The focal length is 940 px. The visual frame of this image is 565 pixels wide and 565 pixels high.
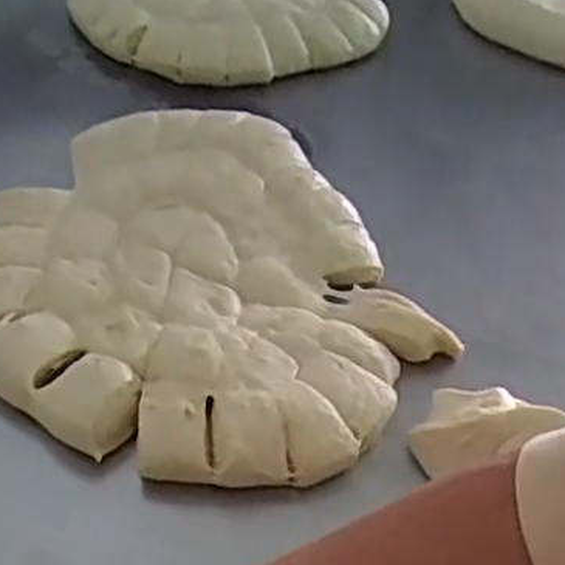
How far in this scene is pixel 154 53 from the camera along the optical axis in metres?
0.810

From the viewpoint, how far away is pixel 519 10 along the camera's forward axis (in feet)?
2.872

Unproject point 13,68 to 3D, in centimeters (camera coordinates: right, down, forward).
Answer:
(-22.7, -18.0, 79.7)

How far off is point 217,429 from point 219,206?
0.602 ft

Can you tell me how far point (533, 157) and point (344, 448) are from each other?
38.0cm

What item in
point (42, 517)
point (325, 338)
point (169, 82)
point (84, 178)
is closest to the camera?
point (42, 517)

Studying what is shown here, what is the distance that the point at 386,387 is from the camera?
1.791ft

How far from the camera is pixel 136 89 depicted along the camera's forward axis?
0.790m

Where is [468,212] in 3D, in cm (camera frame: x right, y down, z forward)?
(14.2, -5.3, 72.5)

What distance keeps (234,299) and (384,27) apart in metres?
0.390

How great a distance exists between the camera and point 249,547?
49.8 centimetres

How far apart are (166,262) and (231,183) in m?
0.087

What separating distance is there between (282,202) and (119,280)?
0.135 meters

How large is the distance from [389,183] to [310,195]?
13.5 cm

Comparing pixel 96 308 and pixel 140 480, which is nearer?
pixel 140 480

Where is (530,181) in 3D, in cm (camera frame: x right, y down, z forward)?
(20.0, -8.1, 76.8)

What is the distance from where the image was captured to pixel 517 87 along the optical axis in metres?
0.858

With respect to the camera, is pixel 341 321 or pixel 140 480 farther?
pixel 341 321

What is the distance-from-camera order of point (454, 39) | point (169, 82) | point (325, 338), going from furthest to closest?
point (454, 39), point (169, 82), point (325, 338)

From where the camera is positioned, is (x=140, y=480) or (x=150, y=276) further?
(x=150, y=276)

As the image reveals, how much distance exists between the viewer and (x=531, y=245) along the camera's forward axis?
0.702m

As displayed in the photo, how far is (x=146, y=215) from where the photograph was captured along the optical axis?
62.8 cm

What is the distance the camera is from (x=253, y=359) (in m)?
0.538
